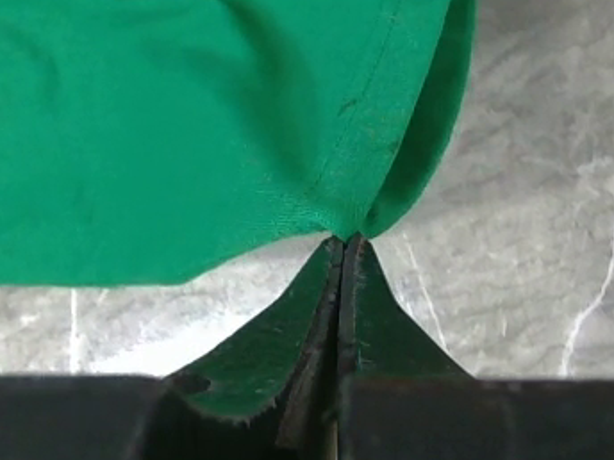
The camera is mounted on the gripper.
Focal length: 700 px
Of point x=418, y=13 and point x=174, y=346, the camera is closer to point x=418, y=13.
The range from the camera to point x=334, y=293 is 11.3 cm.
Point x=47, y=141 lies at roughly 33.0 cm from the camera.
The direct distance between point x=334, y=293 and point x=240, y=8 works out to 20.9 cm.
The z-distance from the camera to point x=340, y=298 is 11.0 cm.
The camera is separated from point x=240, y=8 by 29.2 cm.
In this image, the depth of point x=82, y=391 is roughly 3.6 cm.
